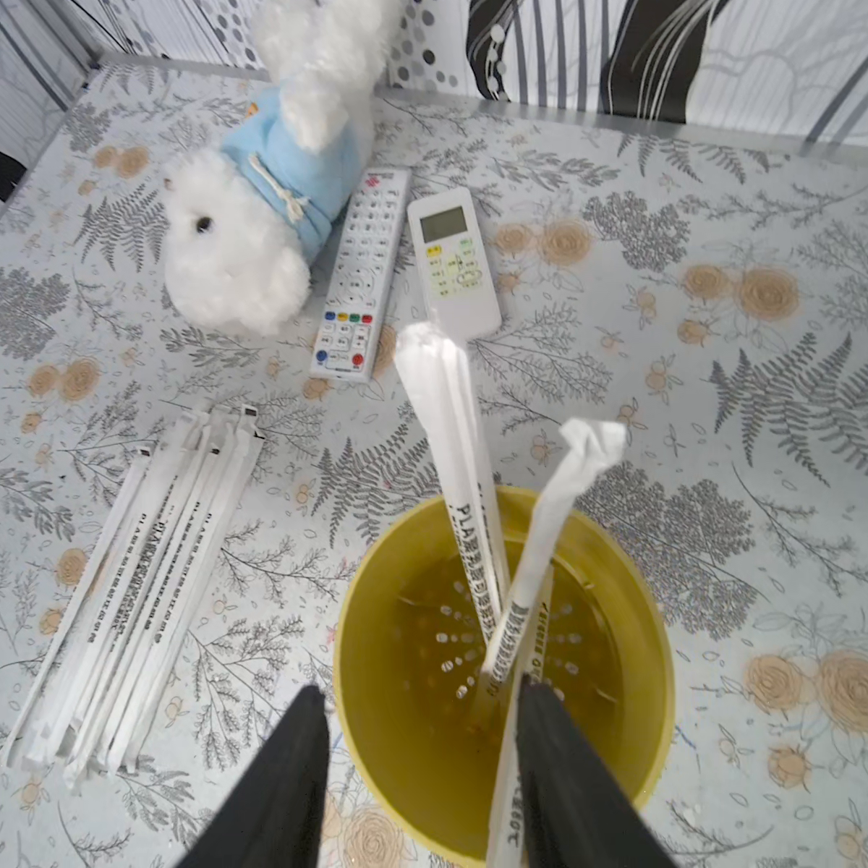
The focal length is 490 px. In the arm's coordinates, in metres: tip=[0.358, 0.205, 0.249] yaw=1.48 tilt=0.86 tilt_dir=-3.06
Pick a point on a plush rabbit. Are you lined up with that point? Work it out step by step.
Plush rabbit: pixel (255, 225)
Spot straight below the gripper: (483, 673)
Offset right in the image ≈ -0.150 m
Offset up in the image ≈ 0.265 m
Image right, in the arm's axes = (cos(yaw), sin(yaw)) = (cos(1.48), sin(1.48)) = (0.091, 0.996)
Image up, in the arm's axes = (-sin(yaw), cos(yaw)) = (-0.996, 0.091)
Move = offset right * image right + offset up * image up = -0.150 * (0.091, 0.996) + 0.265 * (-0.996, 0.091) = (-0.278, -0.125) m
New position = tip + move = (0.358, 0.205) + (-0.278, -0.125) = (0.080, 0.080) m
Distance to move = sqrt((-0.278)^2 + (-0.125)^2) = 0.305 m
Lined up (within 0.02 m)? 0.305 >= 0.02, so no
